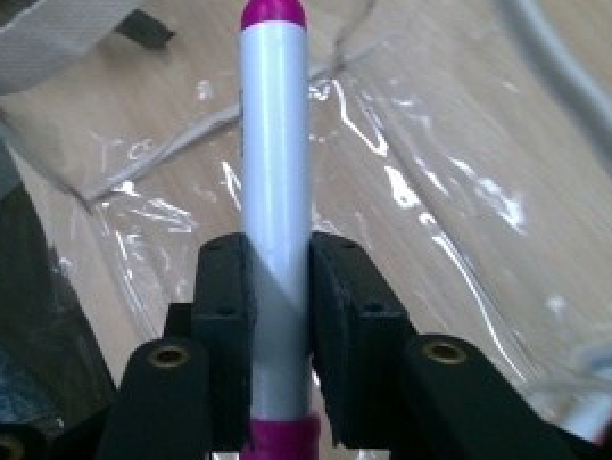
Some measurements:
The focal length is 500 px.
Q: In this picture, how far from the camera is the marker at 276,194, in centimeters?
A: Estimated at 10.9 centimeters.
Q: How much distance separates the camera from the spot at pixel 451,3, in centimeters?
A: Looks like 35.8 centimeters.
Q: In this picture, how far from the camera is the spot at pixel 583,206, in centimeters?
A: Around 32.3 centimeters.
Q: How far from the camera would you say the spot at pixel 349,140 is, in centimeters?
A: Approximately 32.8 centimeters.
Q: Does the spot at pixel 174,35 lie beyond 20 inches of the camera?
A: no
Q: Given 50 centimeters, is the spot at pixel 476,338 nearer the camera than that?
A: yes
